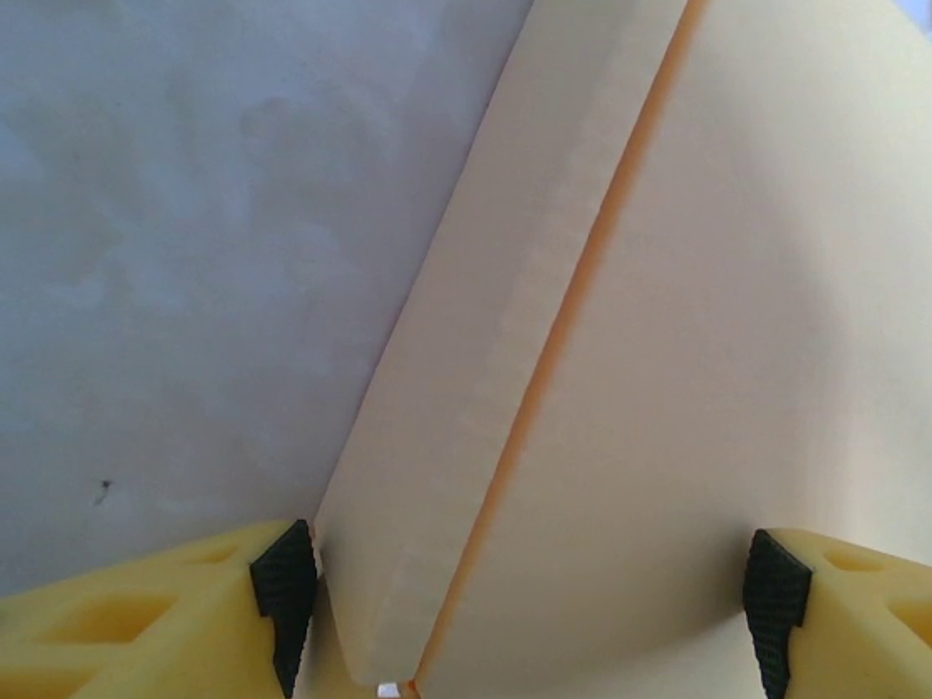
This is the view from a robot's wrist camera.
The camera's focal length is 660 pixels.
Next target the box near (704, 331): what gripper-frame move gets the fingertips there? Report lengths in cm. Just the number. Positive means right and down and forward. 2.3, -3.1, 1.0
